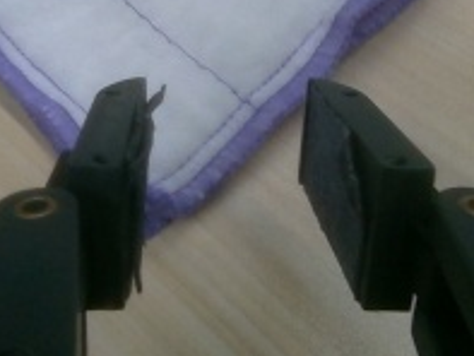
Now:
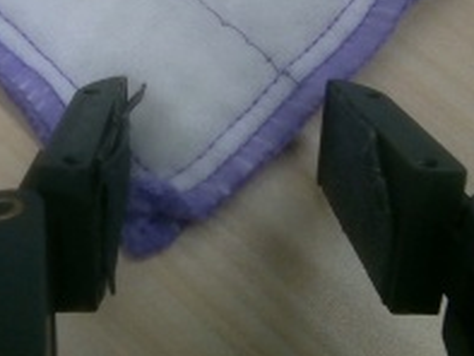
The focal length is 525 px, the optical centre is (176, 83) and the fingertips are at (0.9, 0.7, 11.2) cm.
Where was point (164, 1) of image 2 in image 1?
[155, 51]
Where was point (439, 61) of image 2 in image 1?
[382, 91]
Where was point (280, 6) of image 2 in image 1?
[243, 51]
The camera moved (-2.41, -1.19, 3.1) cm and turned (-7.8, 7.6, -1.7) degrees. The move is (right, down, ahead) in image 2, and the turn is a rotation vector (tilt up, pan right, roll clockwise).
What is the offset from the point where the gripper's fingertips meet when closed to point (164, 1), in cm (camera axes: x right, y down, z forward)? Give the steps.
Match in image 1: (155, 51)
Lens distortion: small
Without the rotation = (155, 51) rotated by (7.8, -7.6, 1.7) degrees = (85, -25)
Shift in x = 85 - 164 = -79 px
Pixels from centre = 85 - 176 = -91 px
Depth = (focal length * move right - pixels from centre * move ahead) / shift = (525 * (-2.41) - (-91) * 3.1) / (-79) = (-1265.25 - (-282.1)) / (-79) = -983.15 / (-79) = 12.4 cm
Right of the camera = (x - centre x) * depth / focal length = (164 - 176) * 12.4 / 525 = -0.3 cm
Down from the camera = (y - centre y) * depth / focal length = (1 - 83) * 12.4 / 525 = -1.9 cm
From the fingertips = (right, down, depth) - fingertips = (-0.3, -1.9, 12.4) - (0.9, 0.7, 11.2) = (-1.2, -2.6, 1.2) cm
If I closed now, would that point be between the fingertips? no
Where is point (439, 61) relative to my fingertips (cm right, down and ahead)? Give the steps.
Match in image 1: (382, 91)
Lens distortion: small
Without the rotation = (382, 91) rotated by (7.8, -7.6, 1.7) degrees = (307, 25)
Shift in x = 307 - 439 = -132 px
Pixels from centre = 307 - 176 = 131 px
Depth = (focal length * move right - pixels from centre * move ahead) / shift = (525 * (-2.41) - 131 * 3.1) / (-132) = (-1265.25 - 406.1) / (-132) = -1671.35 / (-132) = 12.7 cm
Right of the camera = (x - centre x) * depth / focal length = (439 - 176) * 12.7 / 525 = 6.4 cm
Down from the camera = (y - centre y) * depth / focal length = (61 - 83) * 12.7 / 525 = -0.5 cm
From the fingertips = (right, down, depth) - fingertips = (6.4, -0.5, 12.7) - (0.9, 0.7, 11.2) = (5.5, -1.2, 1.5) cm
If I closed now, would that point be between the fingertips? no
